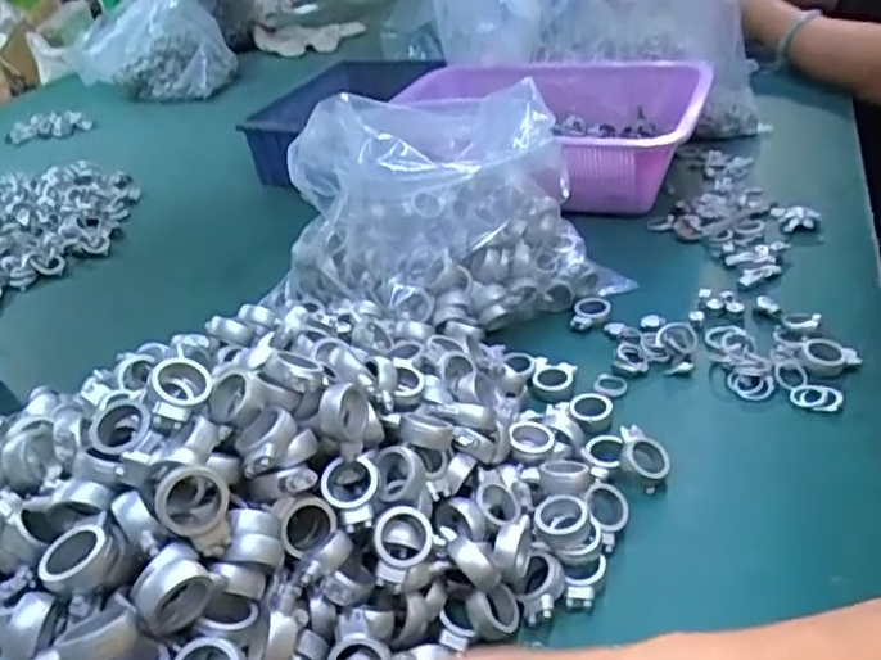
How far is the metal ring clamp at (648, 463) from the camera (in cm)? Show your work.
Edges: (620, 429), (668, 476)
True size ≈ 3.7 cm
Apparent size = √((668 − 620)² + (476 − 429)²) = 67 px
Focal length ≈ 780 px
Depth = focal length × true size / apparent size = 780 × 3.7 / 67 = 43.1 cm
